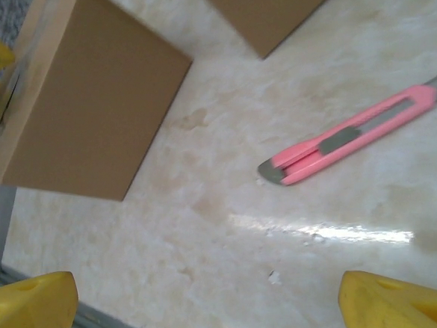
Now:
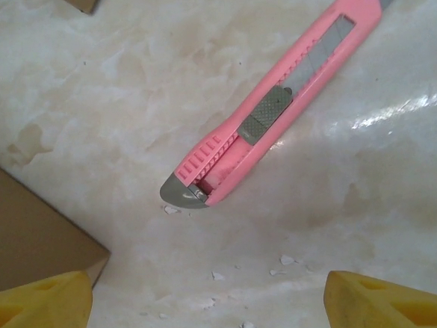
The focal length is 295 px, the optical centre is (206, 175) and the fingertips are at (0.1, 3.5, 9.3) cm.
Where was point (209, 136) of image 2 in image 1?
[300, 143]
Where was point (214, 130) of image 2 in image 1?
[304, 141]
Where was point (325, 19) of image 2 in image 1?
[398, 97]
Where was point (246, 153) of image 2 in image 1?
[317, 160]
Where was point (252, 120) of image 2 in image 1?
[327, 142]
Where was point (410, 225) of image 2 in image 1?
[411, 244]
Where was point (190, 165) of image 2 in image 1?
[281, 156]
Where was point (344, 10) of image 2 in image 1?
[412, 94]
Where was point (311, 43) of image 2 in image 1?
[383, 108]
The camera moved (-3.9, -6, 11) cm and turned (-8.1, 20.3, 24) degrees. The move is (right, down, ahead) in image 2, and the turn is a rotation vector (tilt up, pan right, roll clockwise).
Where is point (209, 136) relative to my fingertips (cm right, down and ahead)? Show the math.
Match in image 1: (300, 143)
Lens distortion: small
Corrected for the turn = (300, 143) rotated by (8.1, -20.3, -24) degrees = (167, 89)
Shift in y = 89 - 136 = -47 px
Pixels from centre = 89 - 175 = -86 px
Depth = (focal length · move down - pixels from centre · move ahead) / shift = (295 · (-6) - (-86) · 11) / (-47) = (-1770 - (-946)) / (-47) = -824 / (-47) = 17.5 cm
Right of the camera = (x - centre x) · depth / focal length = (209 - 206) · 17.5 / 295 = 0.2 cm
Down from the camera = (y - centre y) · depth / focal length = (136 - 175) · 17.5 / 295 = -2.3 cm
Offset = (right, down, depth) - fingertips = (0.2, -2.3, 17.5) - (0.1, 3.5, 9.3) = (0.1, -5.8, 8.2) cm
Is that point where the fingertips would close? no
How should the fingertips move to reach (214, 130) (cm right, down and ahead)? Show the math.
Match in image 1: (304, 141)
Lens distortion: small
Corrected for the turn = (304, 141) rotated by (8.1, -20.3, -24) degrees = (170, 85)
Shift in y = 85 - 130 = -45 px
Pixels from centre = 85 - 175 = -90 px
Depth = (focal length · move down - pixels from centre · move ahead) / shift = (295 · (-6) - (-90) · 11) / (-45) = (-1770 - (-990)) / (-45) = -780 / (-45) = 17.3 cm
Right of the camera = (x - centre x) · depth / focal length = (214 - 206) · 17.3 / 295 = 0.5 cm
Down from the camera = (y - centre y) · depth / focal length = (130 - 175) · 17.3 / 295 = -2.6 cm
Offset = (right, down, depth) - fingertips = (0.5, -2.6, 17.3) - (0.1, 3.5, 9.3) = (0.4, -6.1, 8.0) cm
Is that point where the fingertips would close? no
